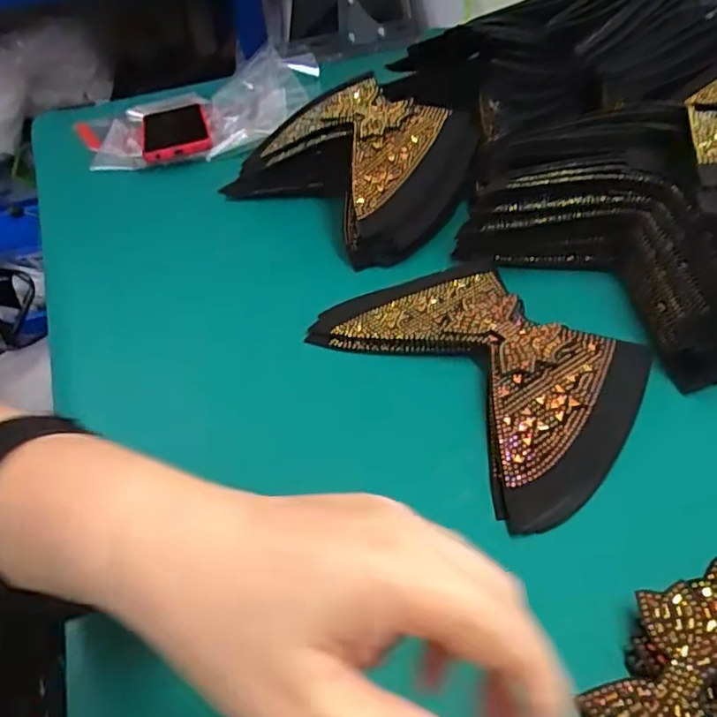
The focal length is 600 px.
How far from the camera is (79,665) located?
0.971 feet

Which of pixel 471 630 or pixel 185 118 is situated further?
pixel 185 118

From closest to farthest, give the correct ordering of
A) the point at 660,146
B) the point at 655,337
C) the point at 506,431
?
1. the point at 506,431
2. the point at 655,337
3. the point at 660,146

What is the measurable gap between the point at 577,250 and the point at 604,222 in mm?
30

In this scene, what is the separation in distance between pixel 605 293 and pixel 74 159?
0.60 m

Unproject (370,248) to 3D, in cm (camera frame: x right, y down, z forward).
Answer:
(1.0, -9.1, 49.6)

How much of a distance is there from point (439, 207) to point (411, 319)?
0.408 ft

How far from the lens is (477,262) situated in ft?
1.62

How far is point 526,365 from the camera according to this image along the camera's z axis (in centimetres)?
38.3

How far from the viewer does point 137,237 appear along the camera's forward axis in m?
0.70

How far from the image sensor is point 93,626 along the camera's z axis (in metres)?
0.30

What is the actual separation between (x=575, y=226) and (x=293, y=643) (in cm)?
39.8

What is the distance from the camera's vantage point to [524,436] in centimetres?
35.0

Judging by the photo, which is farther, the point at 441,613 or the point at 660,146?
the point at 660,146

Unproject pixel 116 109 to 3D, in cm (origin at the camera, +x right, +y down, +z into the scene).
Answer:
(-34.1, -35.2, 84.8)

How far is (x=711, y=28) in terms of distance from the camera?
22.48 inches

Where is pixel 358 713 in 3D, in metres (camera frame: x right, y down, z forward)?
(0.000, 0.090, 0.152)

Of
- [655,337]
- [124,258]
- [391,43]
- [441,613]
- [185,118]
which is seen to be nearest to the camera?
[441,613]

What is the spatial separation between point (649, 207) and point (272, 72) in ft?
1.49

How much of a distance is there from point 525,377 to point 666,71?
35.1cm

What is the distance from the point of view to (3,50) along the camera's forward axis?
1.85 m

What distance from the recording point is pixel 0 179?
2048 mm
